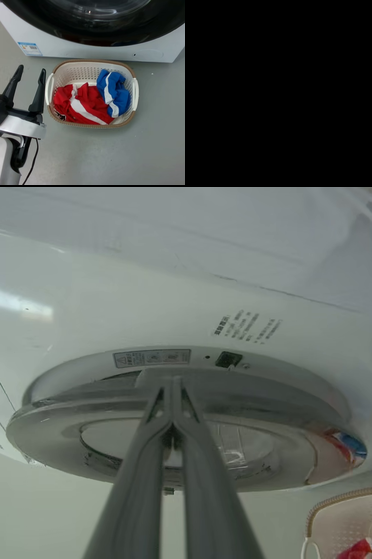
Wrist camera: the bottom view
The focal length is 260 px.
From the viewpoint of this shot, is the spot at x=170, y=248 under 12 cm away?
No
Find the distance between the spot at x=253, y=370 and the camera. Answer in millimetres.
250
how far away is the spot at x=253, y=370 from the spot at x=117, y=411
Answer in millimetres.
132
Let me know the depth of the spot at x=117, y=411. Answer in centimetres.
21.2
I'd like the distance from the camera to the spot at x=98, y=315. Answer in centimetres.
19.5
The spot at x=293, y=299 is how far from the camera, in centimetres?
19.5
